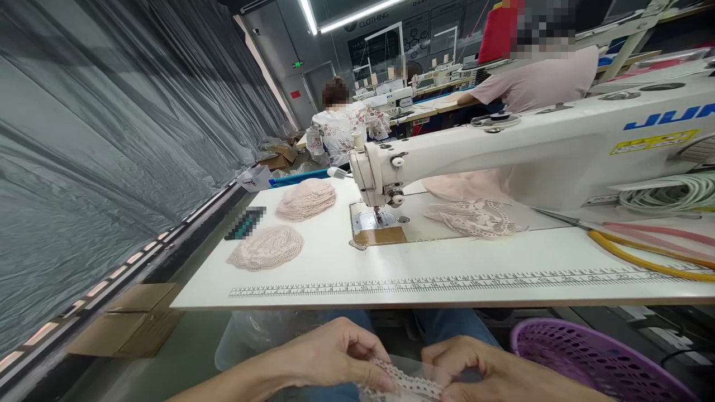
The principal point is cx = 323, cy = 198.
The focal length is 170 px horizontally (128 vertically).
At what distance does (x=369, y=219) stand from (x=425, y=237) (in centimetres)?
12.4

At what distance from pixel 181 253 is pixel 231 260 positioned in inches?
70.91

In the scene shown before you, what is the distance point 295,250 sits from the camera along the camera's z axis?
0.38m

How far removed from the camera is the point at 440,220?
35.5cm

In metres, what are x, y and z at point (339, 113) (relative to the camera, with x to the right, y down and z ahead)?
(0.095, -0.676, 1.040)

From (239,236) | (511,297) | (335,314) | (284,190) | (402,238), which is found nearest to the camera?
(511,297)

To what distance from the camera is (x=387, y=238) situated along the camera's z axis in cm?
35.6

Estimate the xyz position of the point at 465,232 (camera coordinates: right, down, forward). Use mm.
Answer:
(257, 82, 316)

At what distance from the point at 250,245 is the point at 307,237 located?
14.6 centimetres

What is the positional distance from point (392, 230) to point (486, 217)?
6.45 inches

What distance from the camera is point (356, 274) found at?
0.30 m

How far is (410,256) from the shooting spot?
0.998 ft

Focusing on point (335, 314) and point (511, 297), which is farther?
point (335, 314)

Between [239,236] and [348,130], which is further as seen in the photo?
[348,130]

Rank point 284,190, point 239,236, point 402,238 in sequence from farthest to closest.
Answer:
point 284,190
point 239,236
point 402,238

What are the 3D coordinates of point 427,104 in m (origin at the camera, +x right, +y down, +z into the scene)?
(0.793, -0.957, 1.333)

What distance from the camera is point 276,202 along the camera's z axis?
0.58m

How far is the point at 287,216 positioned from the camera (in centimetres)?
51.2

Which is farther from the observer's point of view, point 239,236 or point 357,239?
point 239,236

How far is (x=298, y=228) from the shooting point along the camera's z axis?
1.481ft

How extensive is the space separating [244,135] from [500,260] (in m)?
3.55

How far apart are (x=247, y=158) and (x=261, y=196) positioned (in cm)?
282.6

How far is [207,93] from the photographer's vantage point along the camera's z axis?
7.938ft
